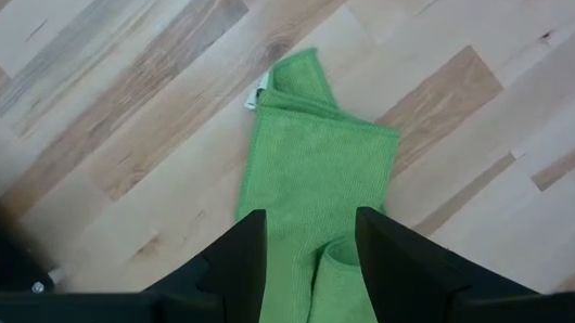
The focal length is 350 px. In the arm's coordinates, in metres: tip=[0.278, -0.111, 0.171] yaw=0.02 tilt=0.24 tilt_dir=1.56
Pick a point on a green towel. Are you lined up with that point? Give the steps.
Green towel: pixel (322, 153)
Spot straight below the gripper: (289, 165)
Error right in the image ~ 0.026 m
Error up in the image ~ 0.009 m
Image right, in the arm's axes = (cos(yaw), sin(yaw)) = (cos(0.02), sin(0.02)) = (1.000, 0.020)
Image up, in the arm's axes = (-sin(yaw), cos(yaw)) = (-0.020, 1.000)
Move = error right * image right + error up * image up = 0.026 * (1.000, 0.020) + 0.009 * (-0.020, 1.000) = (0.026, 0.010) m
New position = tip + move = (0.278, -0.111) + (0.026, 0.010) = (0.304, -0.101) m
Length of the move = sqrt(0.026**2 + 0.010**2) = 0.028 m
Lined up (within 0.02 m)? 0.028 >= 0.02, so no
